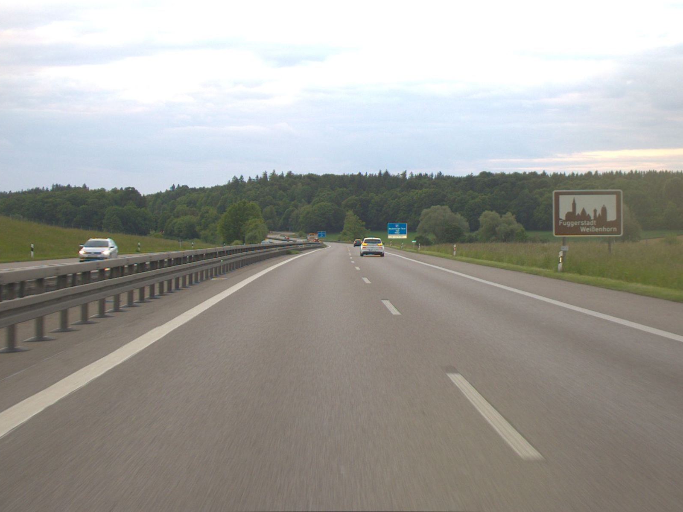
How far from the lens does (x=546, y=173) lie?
63.7 m

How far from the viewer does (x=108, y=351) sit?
18393 mm

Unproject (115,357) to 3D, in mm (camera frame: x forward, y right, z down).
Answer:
(17746, -2739, 1226)

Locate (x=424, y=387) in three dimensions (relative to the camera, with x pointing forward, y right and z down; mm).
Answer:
(14654, 826, 1307)

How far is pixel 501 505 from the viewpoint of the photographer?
8299mm

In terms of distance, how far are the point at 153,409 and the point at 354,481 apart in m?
3.90

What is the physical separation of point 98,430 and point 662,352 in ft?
33.4

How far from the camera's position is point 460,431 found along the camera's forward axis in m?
11.3

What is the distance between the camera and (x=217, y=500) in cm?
844

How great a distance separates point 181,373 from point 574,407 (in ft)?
15.2

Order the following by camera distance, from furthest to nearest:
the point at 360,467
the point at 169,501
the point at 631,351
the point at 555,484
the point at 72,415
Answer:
the point at 631,351 → the point at 72,415 → the point at 360,467 → the point at 555,484 → the point at 169,501

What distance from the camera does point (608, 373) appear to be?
53.5 feet

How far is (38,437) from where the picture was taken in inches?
423

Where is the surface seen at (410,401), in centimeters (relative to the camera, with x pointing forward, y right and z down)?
(1337, 63, 132)

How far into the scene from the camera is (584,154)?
209ft

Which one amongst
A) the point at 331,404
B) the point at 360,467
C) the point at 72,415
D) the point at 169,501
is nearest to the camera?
the point at 169,501

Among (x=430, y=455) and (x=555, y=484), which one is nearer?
(x=555, y=484)

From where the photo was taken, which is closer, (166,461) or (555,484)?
(555,484)

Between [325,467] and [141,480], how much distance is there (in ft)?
4.18

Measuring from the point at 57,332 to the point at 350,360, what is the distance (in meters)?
5.90

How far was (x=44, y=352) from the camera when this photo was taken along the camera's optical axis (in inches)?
745

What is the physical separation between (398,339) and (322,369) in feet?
15.0

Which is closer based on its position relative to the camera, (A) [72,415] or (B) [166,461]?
(B) [166,461]
